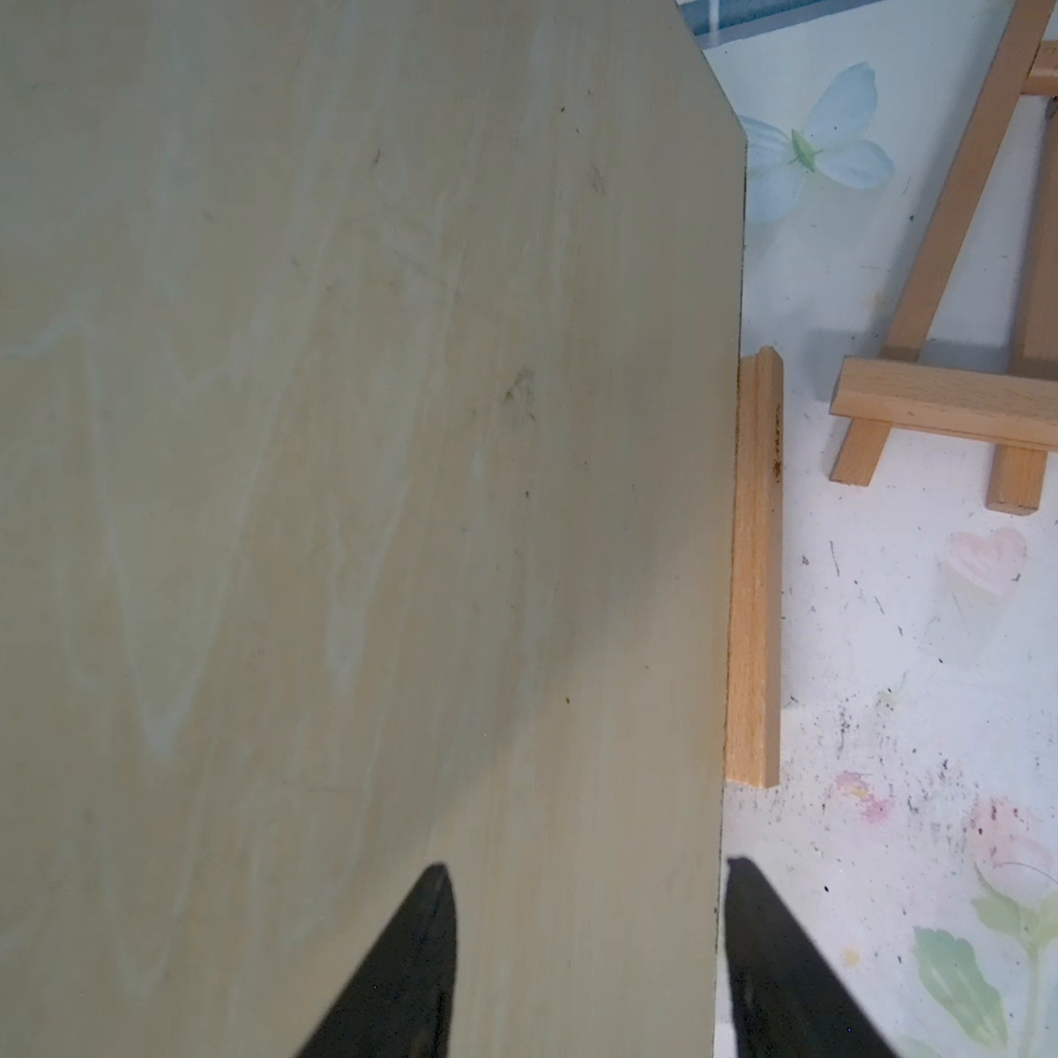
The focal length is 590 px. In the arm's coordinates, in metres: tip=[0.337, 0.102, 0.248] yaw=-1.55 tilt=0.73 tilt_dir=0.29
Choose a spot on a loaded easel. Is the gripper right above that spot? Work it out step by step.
Loaded easel: pixel (755, 568)
Going straight down, the gripper lands at: (663, 777)
Gap right in the image ≈ 0.042 m
Gap up in the image ≈ 0.084 m
Image right, in the arm's axes = (cos(yaw), sin(yaw)) = (cos(-1.55), sin(-1.55)) = (0.021, -1.000)
Image up, in the arm's axes = (-sin(yaw), cos(yaw)) = (1.000, 0.021)
Move = gap right · image right + gap up · image up = 0.042 · (0.021, -1.000) + 0.084 · (1.000, 0.021) = (0.085, -0.040) m
Target = tip + move = (0.337, 0.102) + (0.085, -0.040) = (0.422, 0.062) m
Distance to move = √(0.085² + (-0.040)²) = 0.094 m
Lined up (within 0.02 m)? 0.094 ≥ 0.02, so no
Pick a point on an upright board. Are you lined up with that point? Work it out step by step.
Upright board: pixel (223, 458)
Going straight down, the gripper lands at: (663, 777)
Gap right in the image ≈ -0.066 m
Gap up in the image ≈ 0.068 m
Image right, in the arm's axes = (cos(yaw), sin(yaw)) = (cos(-1.55), sin(-1.55)) = (0.021, -1.000)
Image up, in the arm's axes = (-sin(yaw), cos(yaw)) = (1.000, 0.021)
Move = gap right · image right + gap up · image up = -0.066 · (0.021, -1.000) + 0.068 · (1.000, 0.021) = (0.067, 0.067) m
Target = tip + move = (0.337, 0.102) + (0.067, 0.067) = (0.404, 0.169) m
Distance to move = √(0.067² + 0.067²) = 0.095 m
Lined up (within 0.02 m)? 0.095 ≥ 0.02, so no
